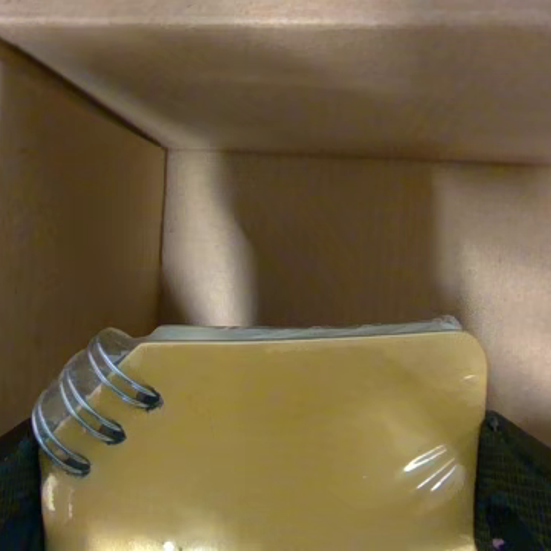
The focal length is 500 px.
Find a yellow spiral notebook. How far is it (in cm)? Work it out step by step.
Position in the image: (270, 443)
Endpoints: (42, 442), (476, 439)
Size in the image = √((476 - 42)² + (442 - 439)²) = 434 px
Actual size ≈ 7.4 cm
Distance = focal length × actual size / size in the image = 500 × 7.4 / 434 = 8.5 cm
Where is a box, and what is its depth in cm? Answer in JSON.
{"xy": [322, 161], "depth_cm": 17.3}
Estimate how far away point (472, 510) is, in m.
0.08
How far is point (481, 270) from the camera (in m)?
0.17
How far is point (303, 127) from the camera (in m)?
0.14
